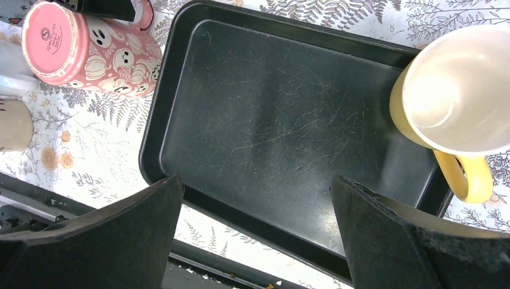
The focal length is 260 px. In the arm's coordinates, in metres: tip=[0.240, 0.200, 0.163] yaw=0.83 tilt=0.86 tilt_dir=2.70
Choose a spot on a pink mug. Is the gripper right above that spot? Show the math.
Pink mug: at (87, 52)
Where the gripper would land: (302, 155)
Error right in the image: about -0.187 m
Error up in the image: about 0.104 m
Image right, in the arm's axes = (cos(yaw), sin(yaw)) = (cos(0.83), sin(0.83)) = (0.675, 0.738)
Image up, in the arm's axes = (-sin(yaw), cos(yaw)) = (-0.738, 0.675)
Move = error right * image right + error up * image up = -0.187 * (0.675, 0.738) + 0.104 * (-0.738, 0.675) = (-0.203, -0.068) m
Target = tip + move = (0.240, 0.200) + (-0.203, -0.068) = (0.037, 0.132) m
Distance to move = sqrt((-0.203)^2 + (-0.068)^2) = 0.214 m
Lined up (within 0.02 m)? 0.214 >= 0.02, so no
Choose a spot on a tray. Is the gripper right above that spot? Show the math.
Tray: at (270, 120)
Where the gripper would land: (302, 155)
Error right in the image: about -0.039 m
Error up in the image: about 0.041 m
Image right, in the arm's axes = (cos(yaw), sin(yaw)) = (cos(0.83), sin(0.83)) = (0.675, 0.738)
Image up, in the arm's axes = (-sin(yaw), cos(yaw)) = (-0.738, 0.675)
Move = error right * image right + error up * image up = -0.039 * (0.675, 0.738) + 0.041 * (-0.738, 0.675) = (-0.057, -0.001) m
Target = tip + move = (0.240, 0.200) + (-0.057, -0.001) = (0.183, 0.199) m
Distance to move = sqrt((-0.057)^2 + (-0.001)^2) = 0.057 m
Lined up (within 0.02 m)? 0.057 >= 0.02, so no
